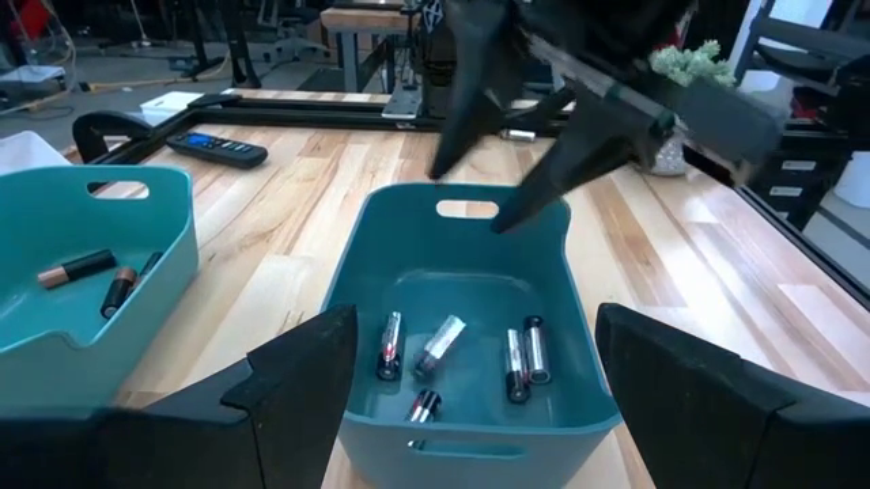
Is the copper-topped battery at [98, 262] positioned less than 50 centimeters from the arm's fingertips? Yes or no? Yes
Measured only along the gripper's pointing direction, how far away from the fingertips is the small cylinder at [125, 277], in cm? 20.4 centimeters ahead.
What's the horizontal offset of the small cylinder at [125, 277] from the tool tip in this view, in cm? From here, 24.7 centimeters left.
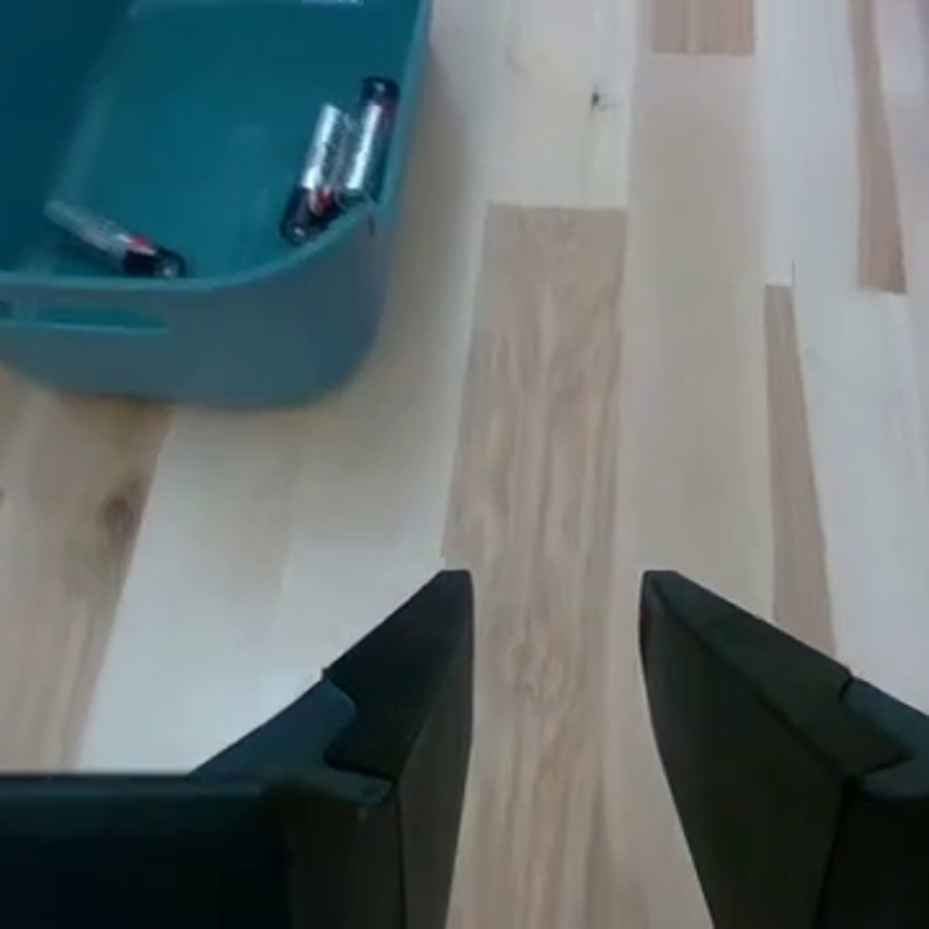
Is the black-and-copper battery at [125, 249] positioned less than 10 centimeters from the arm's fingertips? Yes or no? No
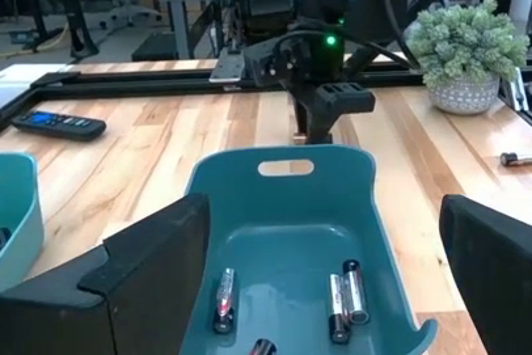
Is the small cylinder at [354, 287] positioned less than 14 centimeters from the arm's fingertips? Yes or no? No
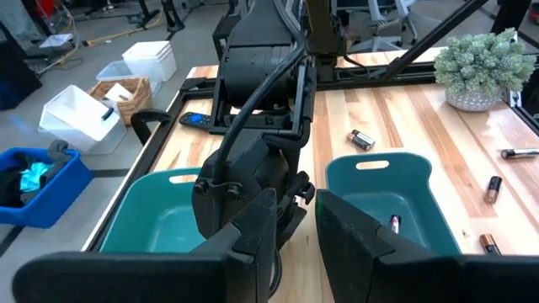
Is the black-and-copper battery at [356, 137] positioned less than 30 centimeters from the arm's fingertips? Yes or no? No
